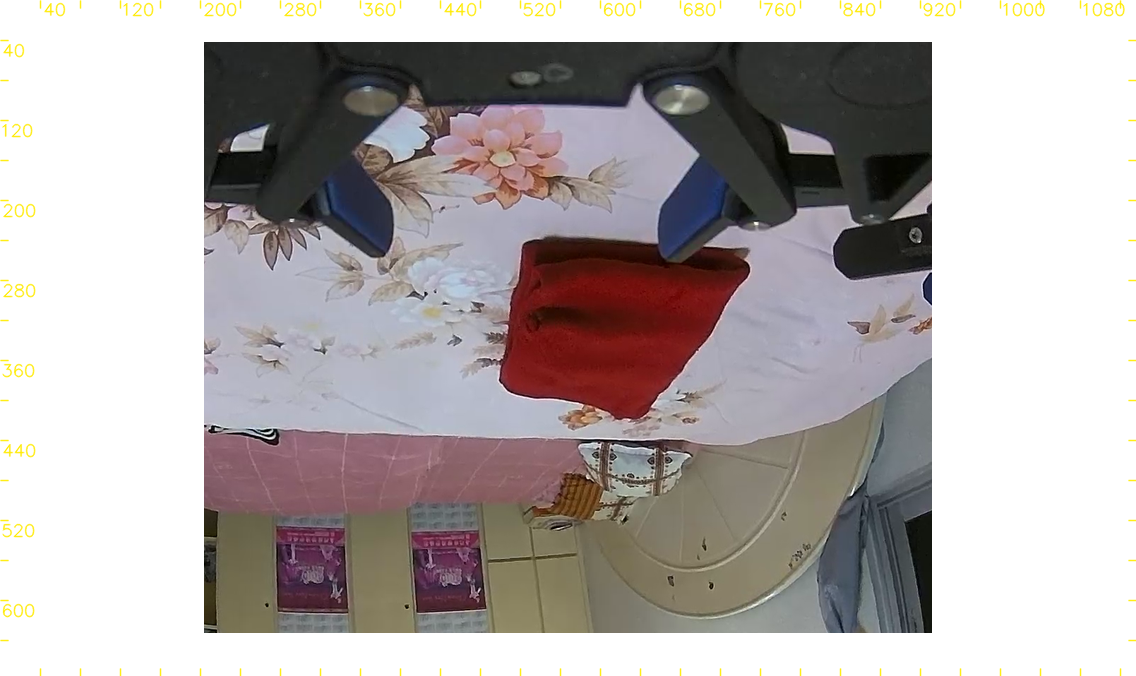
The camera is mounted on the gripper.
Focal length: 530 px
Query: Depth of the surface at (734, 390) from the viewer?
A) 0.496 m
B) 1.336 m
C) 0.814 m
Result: C
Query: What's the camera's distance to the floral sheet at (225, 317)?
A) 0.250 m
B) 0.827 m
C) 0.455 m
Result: C
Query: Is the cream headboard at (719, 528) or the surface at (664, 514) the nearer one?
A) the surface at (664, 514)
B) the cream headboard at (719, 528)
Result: B
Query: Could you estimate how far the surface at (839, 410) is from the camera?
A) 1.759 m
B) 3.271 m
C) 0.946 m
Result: C
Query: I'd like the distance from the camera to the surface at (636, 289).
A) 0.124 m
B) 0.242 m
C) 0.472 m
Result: C
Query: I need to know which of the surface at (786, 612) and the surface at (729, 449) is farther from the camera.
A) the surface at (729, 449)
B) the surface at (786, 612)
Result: A
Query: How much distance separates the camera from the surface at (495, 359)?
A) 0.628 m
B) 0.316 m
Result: A
